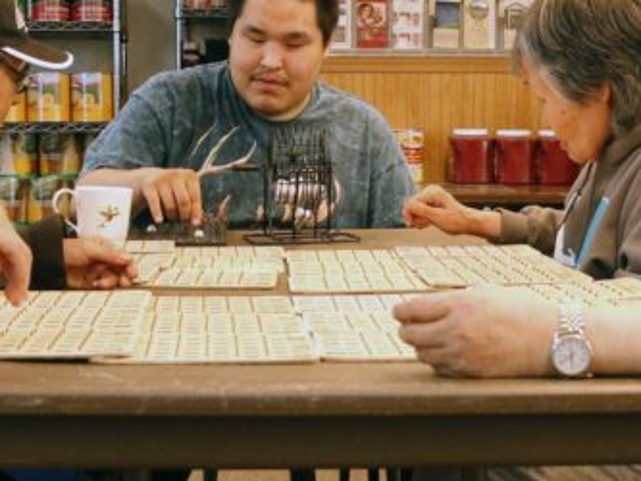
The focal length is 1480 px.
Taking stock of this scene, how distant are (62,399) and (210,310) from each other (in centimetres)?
53

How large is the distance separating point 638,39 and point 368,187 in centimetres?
116

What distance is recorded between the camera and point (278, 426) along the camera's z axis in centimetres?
117

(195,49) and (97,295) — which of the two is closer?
(97,295)

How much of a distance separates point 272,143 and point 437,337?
2.12 metres

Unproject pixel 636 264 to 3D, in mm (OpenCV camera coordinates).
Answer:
(438, 33, 2041)

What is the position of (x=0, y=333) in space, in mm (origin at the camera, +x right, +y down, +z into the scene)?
(-301, 88, 1411)

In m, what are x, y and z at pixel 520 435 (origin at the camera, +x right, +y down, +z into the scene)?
(0.16, 0.16, 1.17)

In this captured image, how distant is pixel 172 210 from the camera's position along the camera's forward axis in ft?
9.32

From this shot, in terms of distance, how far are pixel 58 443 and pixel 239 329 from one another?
0.35m

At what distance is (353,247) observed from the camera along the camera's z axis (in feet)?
8.42

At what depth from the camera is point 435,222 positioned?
2.86 m

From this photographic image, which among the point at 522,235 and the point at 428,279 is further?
the point at 522,235

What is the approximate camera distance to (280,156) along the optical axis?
3210mm

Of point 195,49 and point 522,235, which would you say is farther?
point 195,49

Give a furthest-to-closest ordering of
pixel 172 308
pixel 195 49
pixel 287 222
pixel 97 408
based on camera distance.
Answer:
pixel 195 49, pixel 287 222, pixel 172 308, pixel 97 408

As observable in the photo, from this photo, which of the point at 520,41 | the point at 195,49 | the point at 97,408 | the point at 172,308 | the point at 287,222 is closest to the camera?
the point at 97,408

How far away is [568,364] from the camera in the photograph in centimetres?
120

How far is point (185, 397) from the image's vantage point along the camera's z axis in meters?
1.13

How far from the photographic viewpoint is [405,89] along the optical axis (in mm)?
5947

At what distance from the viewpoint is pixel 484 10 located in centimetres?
588

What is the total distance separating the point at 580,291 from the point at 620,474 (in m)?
0.38

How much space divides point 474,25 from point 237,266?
3.90 m
